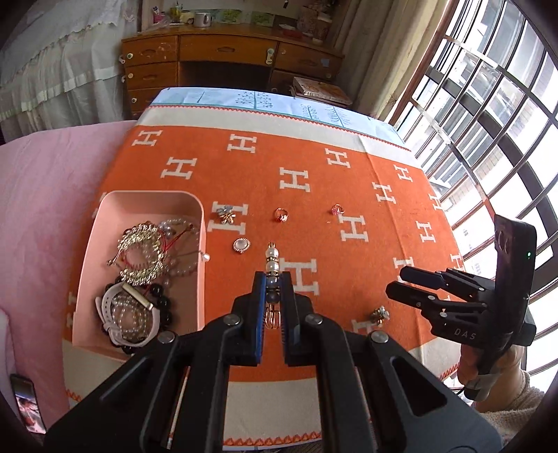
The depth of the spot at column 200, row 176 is 290 mm.
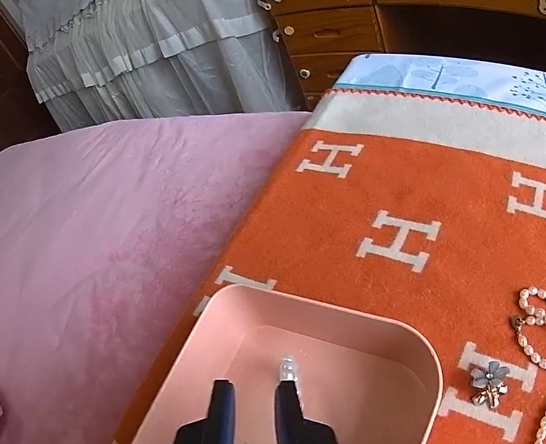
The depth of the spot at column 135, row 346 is 428 mm.
